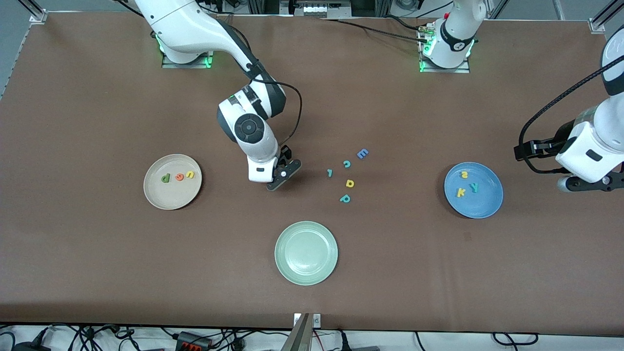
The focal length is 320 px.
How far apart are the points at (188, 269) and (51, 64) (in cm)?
101.3
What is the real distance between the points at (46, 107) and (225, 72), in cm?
68.5
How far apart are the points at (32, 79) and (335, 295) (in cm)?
141.4
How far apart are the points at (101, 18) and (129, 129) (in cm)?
55.3
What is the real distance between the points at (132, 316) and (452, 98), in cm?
132.3
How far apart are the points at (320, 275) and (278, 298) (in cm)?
14.9
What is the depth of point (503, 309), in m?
0.98
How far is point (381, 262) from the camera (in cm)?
102.4
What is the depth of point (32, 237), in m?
1.04
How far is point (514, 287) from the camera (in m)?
1.00
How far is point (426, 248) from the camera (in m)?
1.03
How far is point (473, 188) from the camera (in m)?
1.09
